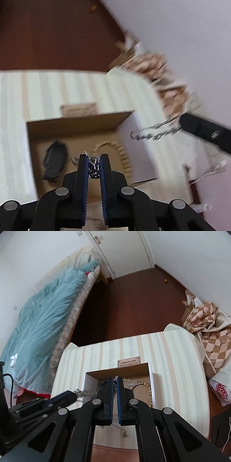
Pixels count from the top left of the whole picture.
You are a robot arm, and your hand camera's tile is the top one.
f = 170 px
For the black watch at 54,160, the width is 0.031 m.
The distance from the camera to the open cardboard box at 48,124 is 0.235 m.
